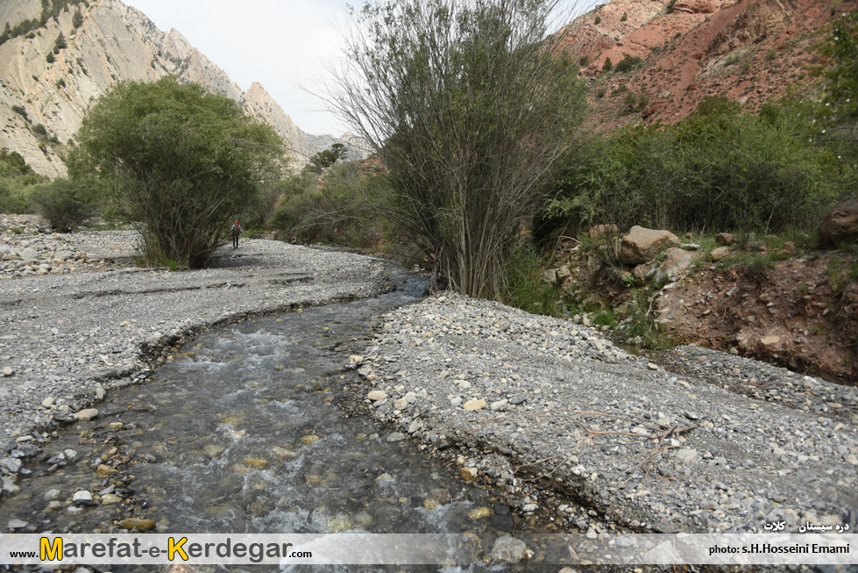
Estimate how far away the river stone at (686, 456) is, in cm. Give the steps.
Edges: (673, 455), (699, 455)
Physical size ≈ 18.8 cm
Size in pixels = 699 - 673 = 26 px
Focal length ≈ 440 px
Distance from the camera = focal length * physical size / size in pixels = 440 * 18.8 / 26 = 318.2 cm
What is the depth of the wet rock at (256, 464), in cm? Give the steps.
Edges: (243, 460), (266, 465)
Physical size ≈ 19.3 cm
Size in pixels = sqrt((266 - 243)^2 + (465 - 460)^2) = 24 px
Distance from the camera = focal length * physical size / size in pixels = 440 * 19.3 / 24 = 353.8 cm
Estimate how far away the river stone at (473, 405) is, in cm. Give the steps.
Edges: (462, 407), (486, 401)
Physical size ≈ 24.0 cm
Size in pixels = sqrt((486 - 462)^2 + (407 - 401)^2) = 25 px
Distance from the camera = focal length * physical size / size in pixels = 440 * 24.0 / 25 = 422.4 cm
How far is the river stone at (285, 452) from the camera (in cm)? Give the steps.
Edges: (272, 448), (295, 456)
Physical size ≈ 21.0 cm
Size in pixels = sqrt((295 - 272)^2 + (456 - 448)^2) = 24 px
Distance from the camera = focal length * physical size / size in pixels = 440 * 21.0 / 24 = 385.0 cm
